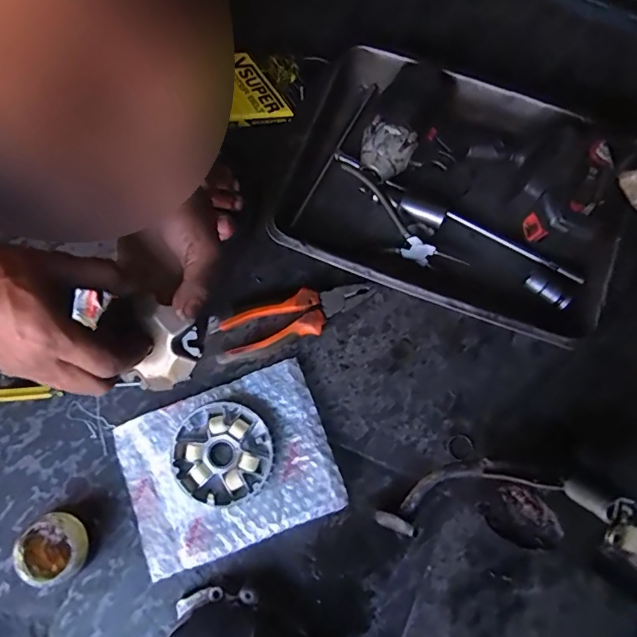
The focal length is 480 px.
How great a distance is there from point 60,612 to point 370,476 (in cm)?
31.6

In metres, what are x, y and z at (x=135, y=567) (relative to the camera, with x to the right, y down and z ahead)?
(-0.175, 0.237, 0.457)

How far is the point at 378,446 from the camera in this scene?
47.8 cm

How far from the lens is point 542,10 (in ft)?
1.86

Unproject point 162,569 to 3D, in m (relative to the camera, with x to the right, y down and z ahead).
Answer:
(-0.143, 0.230, 0.440)

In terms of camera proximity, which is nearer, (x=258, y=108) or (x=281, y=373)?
(x=281, y=373)

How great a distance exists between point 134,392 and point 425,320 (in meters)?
0.31

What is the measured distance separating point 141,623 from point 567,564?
1.322ft

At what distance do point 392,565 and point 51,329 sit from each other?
0.36 m

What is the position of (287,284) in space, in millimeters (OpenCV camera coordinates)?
(-33, -37, 514)

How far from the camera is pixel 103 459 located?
0.48 metres

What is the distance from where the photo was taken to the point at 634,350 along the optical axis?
0.48 m

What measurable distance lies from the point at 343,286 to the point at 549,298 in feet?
0.69

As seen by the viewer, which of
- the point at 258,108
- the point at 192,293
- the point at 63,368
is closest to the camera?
the point at 63,368

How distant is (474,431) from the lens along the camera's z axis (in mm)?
478

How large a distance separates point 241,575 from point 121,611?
119 mm

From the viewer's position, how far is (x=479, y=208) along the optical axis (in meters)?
0.53

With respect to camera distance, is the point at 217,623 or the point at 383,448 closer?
the point at 217,623

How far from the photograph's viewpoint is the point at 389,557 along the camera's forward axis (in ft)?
1.49

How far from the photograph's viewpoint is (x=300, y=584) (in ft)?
1.46

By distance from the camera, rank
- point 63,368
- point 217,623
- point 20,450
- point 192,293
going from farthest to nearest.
point 20,450 → point 217,623 → point 192,293 → point 63,368

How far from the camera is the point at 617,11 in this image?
537 millimetres

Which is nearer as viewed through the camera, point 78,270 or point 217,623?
point 78,270
